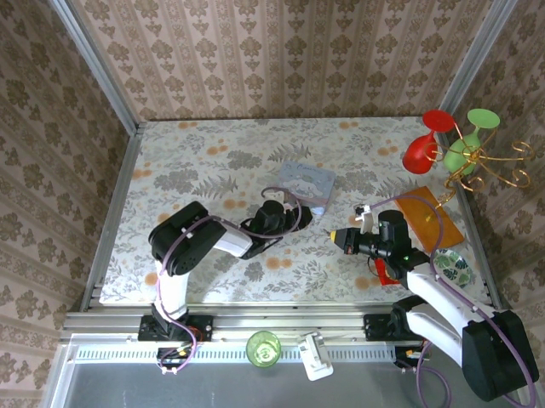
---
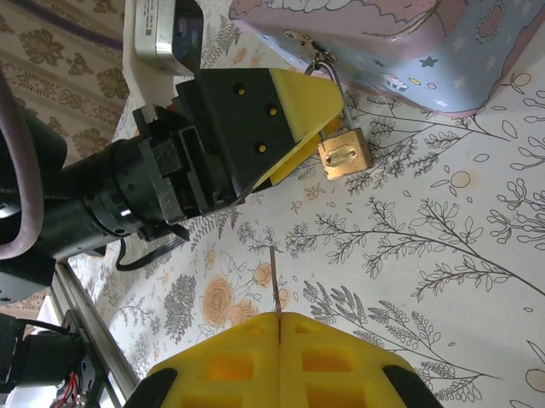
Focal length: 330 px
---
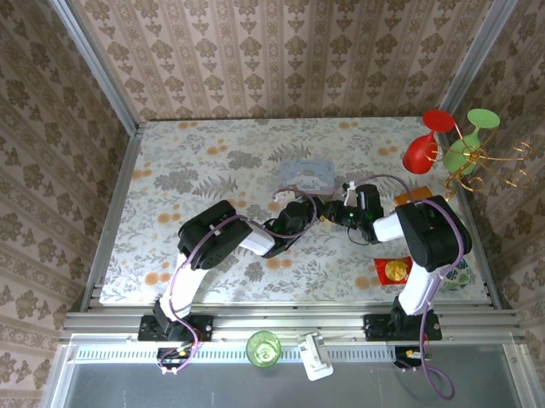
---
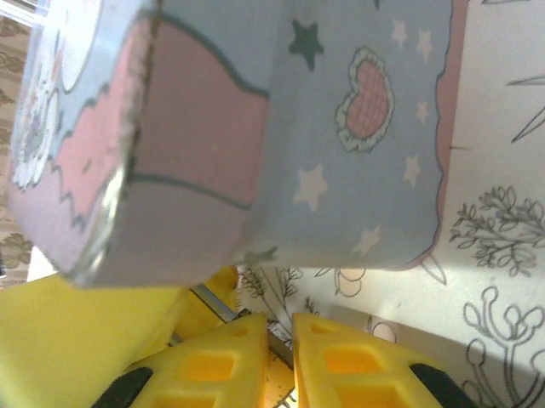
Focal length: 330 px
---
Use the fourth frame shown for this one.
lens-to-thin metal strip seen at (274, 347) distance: 9.3 cm.
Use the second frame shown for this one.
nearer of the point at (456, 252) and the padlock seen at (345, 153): The point at (456, 252).
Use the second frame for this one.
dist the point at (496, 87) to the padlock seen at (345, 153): 8.3 cm.
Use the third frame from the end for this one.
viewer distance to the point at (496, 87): 16.4 cm.
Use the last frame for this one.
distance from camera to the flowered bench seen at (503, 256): 6.9 cm.
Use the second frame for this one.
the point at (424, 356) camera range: 15.5 cm.
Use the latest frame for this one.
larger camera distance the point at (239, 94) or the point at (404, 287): The point at (404, 287).
